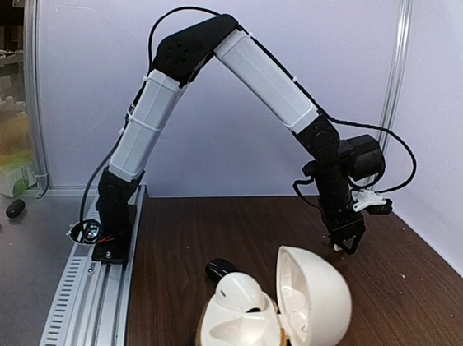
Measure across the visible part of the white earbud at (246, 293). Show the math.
Physical size ≈ 1.6 cm
Edge pixels: (216, 286), (264, 298)
Size in pixels = √((264 − 216)² + (298 − 286)²) = 49 px
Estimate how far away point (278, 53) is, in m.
0.638
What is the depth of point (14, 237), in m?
0.473
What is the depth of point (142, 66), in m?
0.589
